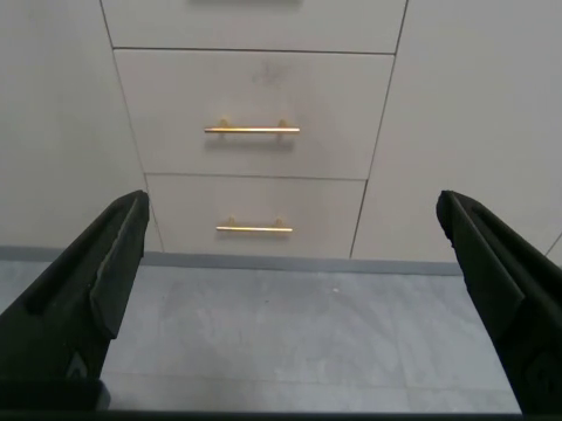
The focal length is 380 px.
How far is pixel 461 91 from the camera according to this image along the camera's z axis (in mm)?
579

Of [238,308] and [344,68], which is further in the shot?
[238,308]

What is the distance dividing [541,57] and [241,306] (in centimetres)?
70.5

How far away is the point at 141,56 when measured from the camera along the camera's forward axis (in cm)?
54.3

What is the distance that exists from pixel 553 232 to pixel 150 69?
81.9cm

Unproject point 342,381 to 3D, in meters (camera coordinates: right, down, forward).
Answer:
(0.120, 0.339, 0.762)

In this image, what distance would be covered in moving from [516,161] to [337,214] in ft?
1.045

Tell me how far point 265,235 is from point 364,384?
0.353 metres

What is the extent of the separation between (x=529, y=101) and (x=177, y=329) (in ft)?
2.534

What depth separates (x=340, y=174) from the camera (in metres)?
0.686

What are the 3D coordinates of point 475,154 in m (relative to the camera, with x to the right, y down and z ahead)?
(0.327, -0.094, 0.657)

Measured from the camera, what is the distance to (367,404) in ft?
2.414

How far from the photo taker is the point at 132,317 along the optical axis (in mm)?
844

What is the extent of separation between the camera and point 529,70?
21.95 inches

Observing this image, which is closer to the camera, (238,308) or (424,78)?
(424,78)

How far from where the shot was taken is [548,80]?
56.8 centimetres

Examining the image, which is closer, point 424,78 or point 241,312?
point 424,78

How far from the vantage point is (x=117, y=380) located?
0.746 meters

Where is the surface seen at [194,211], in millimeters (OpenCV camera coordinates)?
(-171, 1, 752)

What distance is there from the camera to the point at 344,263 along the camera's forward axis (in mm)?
934

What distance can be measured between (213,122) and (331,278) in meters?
0.498
